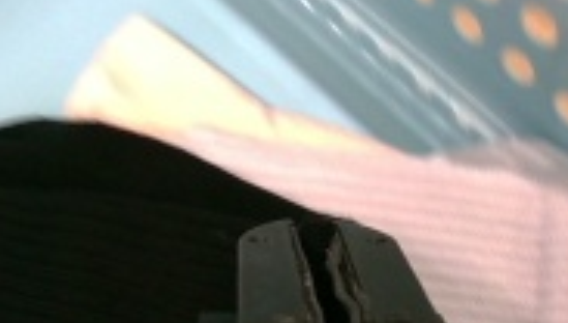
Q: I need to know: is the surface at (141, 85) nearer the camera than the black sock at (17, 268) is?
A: no
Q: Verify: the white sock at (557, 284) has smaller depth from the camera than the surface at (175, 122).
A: yes
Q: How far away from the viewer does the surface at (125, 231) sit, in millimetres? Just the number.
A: 137
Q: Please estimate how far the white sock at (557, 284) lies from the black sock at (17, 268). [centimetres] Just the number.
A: 10.8
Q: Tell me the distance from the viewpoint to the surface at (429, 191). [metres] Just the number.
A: 0.143
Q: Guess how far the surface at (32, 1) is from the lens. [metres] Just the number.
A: 0.198
